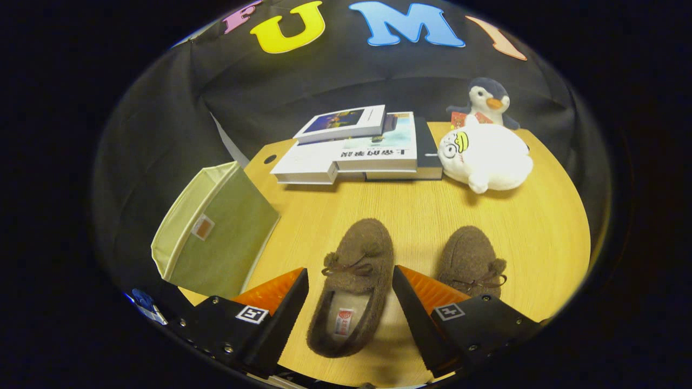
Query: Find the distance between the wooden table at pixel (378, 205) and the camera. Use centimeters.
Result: about 32.0 cm
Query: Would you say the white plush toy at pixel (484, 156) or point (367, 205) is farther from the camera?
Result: point (367, 205)
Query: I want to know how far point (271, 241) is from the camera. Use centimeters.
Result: about 33.0 cm
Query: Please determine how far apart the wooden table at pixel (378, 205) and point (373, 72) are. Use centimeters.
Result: about 53.2 cm
